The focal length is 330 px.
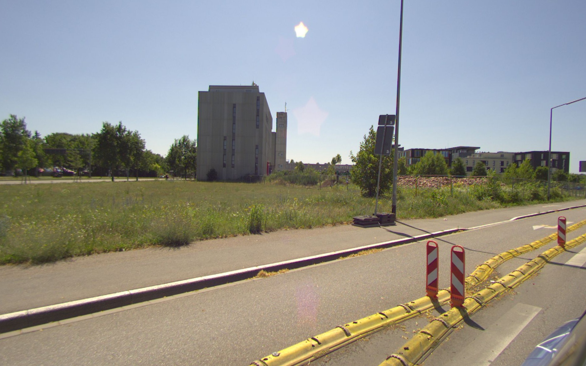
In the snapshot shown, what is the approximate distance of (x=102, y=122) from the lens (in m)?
57.4

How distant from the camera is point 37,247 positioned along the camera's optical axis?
5105 millimetres

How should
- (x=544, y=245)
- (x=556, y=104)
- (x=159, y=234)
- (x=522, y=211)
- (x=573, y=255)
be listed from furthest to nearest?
(x=556, y=104)
(x=522, y=211)
(x=544, y=245)
(x=573, y=255)
(x=159, y=234)

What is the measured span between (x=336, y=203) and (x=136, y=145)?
6132 centimetres

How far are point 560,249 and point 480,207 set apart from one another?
11949 millimetres

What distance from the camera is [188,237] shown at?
678 cm

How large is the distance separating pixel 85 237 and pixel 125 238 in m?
0.71

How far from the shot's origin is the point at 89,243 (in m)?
5.88

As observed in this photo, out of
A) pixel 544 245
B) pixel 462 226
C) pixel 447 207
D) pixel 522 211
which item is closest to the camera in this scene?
pixel 544 245

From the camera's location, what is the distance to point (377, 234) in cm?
880

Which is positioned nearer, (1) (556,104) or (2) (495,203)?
(2) (495,203)

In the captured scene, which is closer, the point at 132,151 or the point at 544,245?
the point at 544,245

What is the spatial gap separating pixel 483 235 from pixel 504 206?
13.6 m

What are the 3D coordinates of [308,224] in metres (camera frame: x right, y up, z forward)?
(0.43, -1.16, 9.50)

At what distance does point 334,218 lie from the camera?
1029cm

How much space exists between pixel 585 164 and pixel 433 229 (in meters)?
50.0

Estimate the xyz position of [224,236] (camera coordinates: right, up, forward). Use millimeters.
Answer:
(-1590, -1193, 7544)

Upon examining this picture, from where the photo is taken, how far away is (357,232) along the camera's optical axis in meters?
8.87

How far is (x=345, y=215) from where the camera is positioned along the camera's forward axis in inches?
457

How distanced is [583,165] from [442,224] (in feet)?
158

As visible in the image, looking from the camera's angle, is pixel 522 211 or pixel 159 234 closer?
pixel 159 234

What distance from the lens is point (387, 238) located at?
8353 mm

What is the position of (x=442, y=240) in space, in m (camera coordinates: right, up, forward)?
(3.96, -1.46, 8.79)
